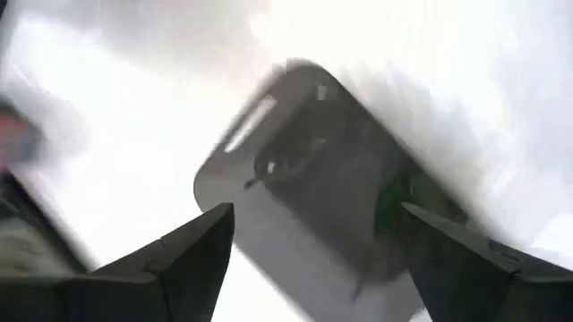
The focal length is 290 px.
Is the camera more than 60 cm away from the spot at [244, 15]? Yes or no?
no
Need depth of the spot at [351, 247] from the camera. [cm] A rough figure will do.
28
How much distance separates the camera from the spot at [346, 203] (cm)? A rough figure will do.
27
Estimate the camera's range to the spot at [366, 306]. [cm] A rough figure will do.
29
